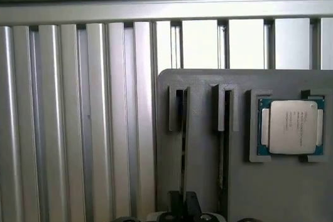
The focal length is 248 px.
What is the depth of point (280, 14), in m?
0.204
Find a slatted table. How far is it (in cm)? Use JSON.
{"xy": [56, 132], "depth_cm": 21.0}
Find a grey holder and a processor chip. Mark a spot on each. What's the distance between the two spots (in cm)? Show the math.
Grey holder: pixel (275, 213), depth: about 20.6 cm
Processor chip: pixel (291, 126), depth: about 18.8 cm
Offset in the image plane: about 7.3 cm
Depth offset = 20.6 - 18.8 = 1.8 cm
Straight-line distance = sqrt(offset in the image plane^2 + depth offset^2) = sqrt(7.3^2 + 1.8^2) = 7.5 cm
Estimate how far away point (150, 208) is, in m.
0.212
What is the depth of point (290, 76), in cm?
20.0
